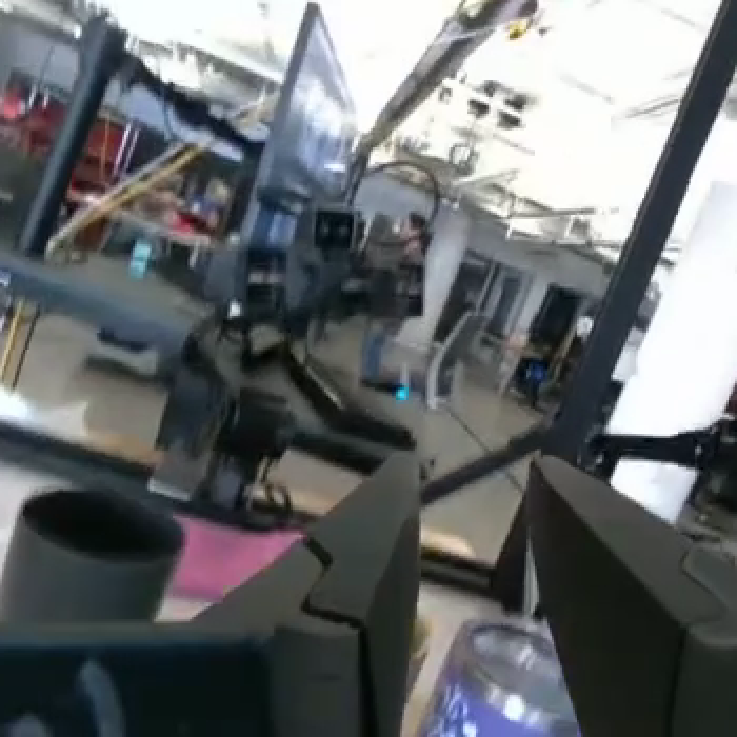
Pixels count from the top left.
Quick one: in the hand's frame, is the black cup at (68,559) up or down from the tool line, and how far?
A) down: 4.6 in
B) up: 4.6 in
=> A)
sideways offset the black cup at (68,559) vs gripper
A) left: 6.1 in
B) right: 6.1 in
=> A)
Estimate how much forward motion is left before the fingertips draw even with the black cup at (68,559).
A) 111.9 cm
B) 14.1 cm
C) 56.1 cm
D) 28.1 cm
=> B)
